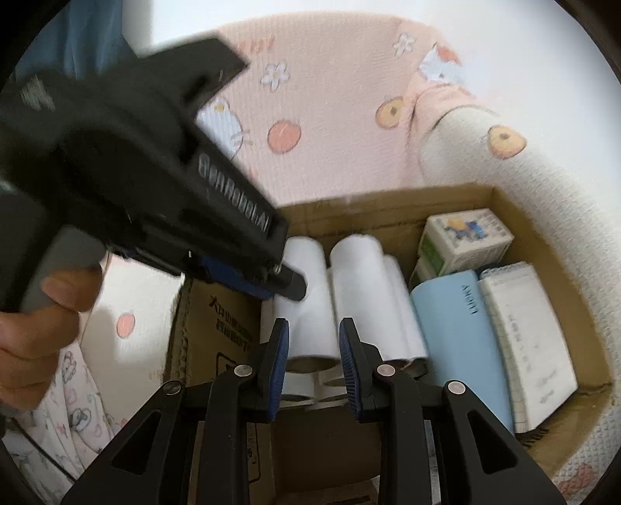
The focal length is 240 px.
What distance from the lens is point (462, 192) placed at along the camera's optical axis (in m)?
0.19

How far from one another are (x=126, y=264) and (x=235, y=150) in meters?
0.37

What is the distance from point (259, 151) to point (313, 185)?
5.12 inches

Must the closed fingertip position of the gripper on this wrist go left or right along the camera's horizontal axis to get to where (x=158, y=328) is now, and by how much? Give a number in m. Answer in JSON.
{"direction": "left", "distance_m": 0.252}

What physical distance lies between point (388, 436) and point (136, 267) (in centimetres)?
57.2

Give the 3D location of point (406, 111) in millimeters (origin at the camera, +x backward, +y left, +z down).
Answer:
(-315, -167, -248)

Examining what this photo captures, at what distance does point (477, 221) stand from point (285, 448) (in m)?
0.31

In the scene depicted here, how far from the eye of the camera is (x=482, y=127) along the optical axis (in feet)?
0.62

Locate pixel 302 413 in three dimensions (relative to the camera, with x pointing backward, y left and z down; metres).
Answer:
(-0.243, 0.004, 0.178)

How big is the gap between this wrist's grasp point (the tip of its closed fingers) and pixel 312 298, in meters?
0.03

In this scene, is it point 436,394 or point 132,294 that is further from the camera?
point 132,294

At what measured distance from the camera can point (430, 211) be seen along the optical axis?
0.20m

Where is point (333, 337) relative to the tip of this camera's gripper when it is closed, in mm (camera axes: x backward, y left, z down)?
(-13, -17, 10)

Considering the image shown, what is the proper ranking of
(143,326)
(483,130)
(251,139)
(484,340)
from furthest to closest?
(251,139)
(143,326)
(483,130)
(484,340)

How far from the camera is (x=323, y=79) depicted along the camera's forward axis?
364 mm

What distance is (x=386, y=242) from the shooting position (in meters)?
0.23

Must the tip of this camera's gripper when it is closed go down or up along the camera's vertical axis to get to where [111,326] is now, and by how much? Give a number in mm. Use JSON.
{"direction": "down", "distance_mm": 92}

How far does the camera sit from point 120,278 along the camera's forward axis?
0.44 m

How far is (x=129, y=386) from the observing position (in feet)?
0.90

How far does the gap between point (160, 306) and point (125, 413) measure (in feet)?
0.69

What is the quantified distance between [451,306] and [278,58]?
0.48 meters

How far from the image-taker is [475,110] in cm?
20.7

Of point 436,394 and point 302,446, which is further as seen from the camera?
point 302,446

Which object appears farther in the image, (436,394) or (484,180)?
(484,180)

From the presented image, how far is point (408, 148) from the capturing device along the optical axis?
0.34 m

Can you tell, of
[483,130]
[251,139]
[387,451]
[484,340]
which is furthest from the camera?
[251,139]

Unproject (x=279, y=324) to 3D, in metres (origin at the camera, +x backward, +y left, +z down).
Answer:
(-0.112, 0.012, 0.030)
